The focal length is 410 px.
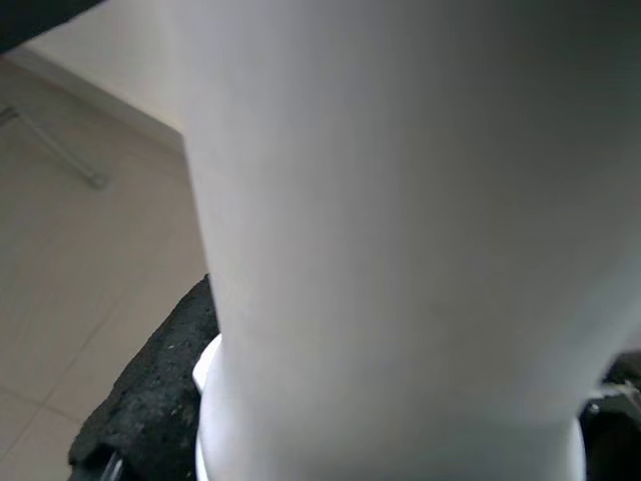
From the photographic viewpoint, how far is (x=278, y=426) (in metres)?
0.063

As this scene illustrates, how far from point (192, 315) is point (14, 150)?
1011mm

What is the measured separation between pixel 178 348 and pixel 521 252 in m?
0.056

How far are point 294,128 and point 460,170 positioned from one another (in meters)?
0.017

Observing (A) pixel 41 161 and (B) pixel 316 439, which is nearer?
(B) pixel 316 439

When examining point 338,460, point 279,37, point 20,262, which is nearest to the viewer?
point 279,37

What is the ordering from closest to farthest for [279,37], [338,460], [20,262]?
[279,37]
[338,460]
[20,262]

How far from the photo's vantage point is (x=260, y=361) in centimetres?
6.2

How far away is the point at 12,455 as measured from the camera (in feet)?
2.124

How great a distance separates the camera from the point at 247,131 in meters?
0.045

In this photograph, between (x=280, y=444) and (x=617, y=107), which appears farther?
(x=280, y=444)

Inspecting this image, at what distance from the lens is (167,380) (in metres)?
0.066

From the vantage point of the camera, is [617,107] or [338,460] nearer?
[617,107]

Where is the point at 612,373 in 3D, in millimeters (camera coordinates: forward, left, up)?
(63, -45, -21)

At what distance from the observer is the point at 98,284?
31.77 inches

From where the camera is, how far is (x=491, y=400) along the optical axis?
0.185 ft

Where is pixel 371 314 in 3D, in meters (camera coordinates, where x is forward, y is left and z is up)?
(0.051, -0.006, -0.009)

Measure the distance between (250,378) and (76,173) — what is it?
3.216ft

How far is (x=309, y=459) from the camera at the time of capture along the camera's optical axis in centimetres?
6.1

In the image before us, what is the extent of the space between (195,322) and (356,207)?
0.043m

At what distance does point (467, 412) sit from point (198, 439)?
44 millimetres

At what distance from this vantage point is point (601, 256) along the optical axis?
4.7cm

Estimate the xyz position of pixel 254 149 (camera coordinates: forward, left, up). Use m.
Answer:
(0.046, 0.008, 0.010)
